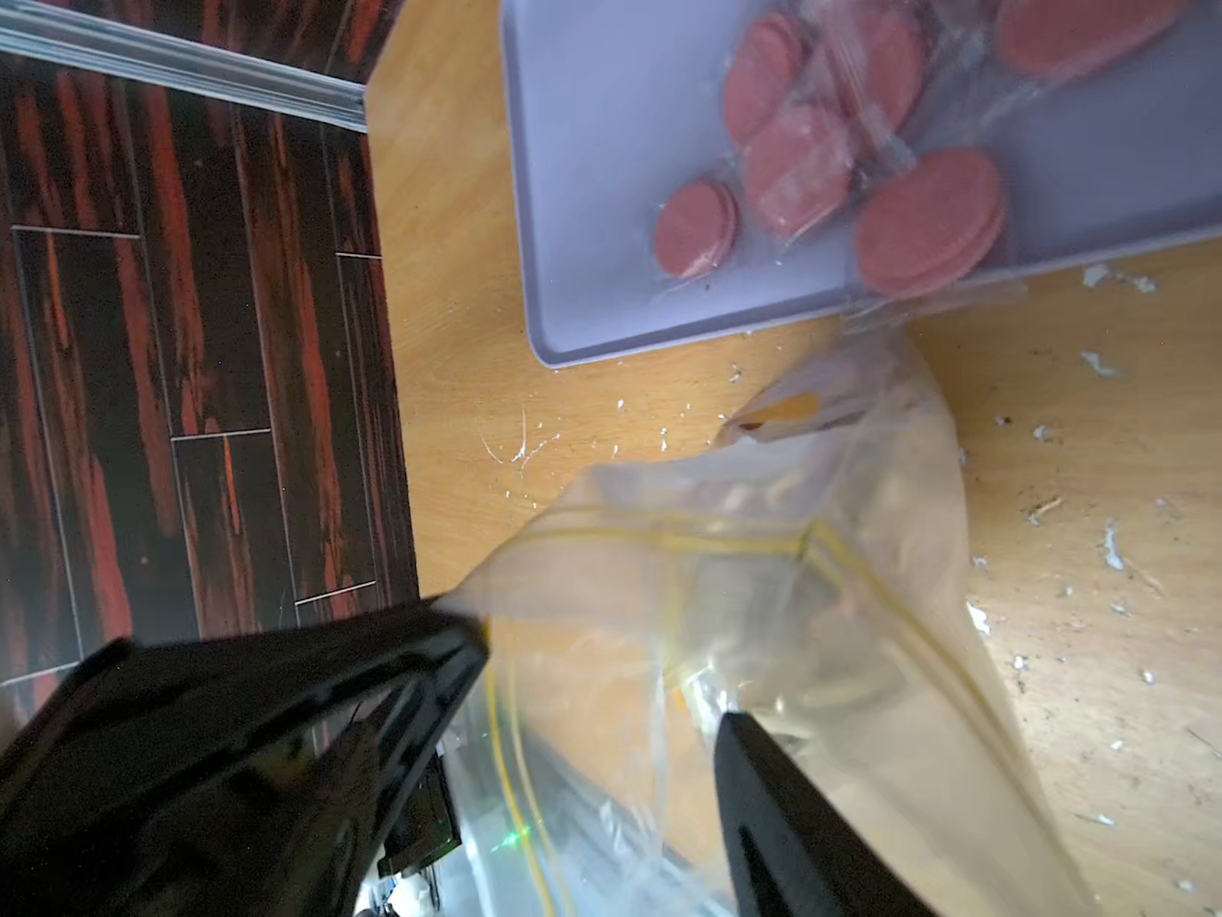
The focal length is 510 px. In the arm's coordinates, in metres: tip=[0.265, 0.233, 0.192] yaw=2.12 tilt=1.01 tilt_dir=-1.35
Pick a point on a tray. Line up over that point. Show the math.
Tray: at (1130, 163)
Where the gripper would land: (936, 553)
Error right in the image ≈ 0.030 m
Error up in the image ≈ 0.119 m
Image right, in the arm's axes = (cos(yaw), sin(yaw)) = (cos(2.12), sin(2.12)) = (-0.522, 0.853)
Image up, in the arm's axes = (-sin(yaw), cos(yaw)) = (-0.853, -0.522)
Move = error right × image right + error up × image up = 0.030 × (-0.522, 0.853) + 0.119 × (-0.853, -0.522) = (-0.117, -0.037) m
Target = tip + move = (0.265, 0.233) + (-0.117, -0.037) = (0.148, 0.196) m
Length of the move = √((-0.117)² + (-0.037)²) = 0.123 m
Lined up to begin with (within 0.02 m)? 0.123 ≥ 0.02, so no
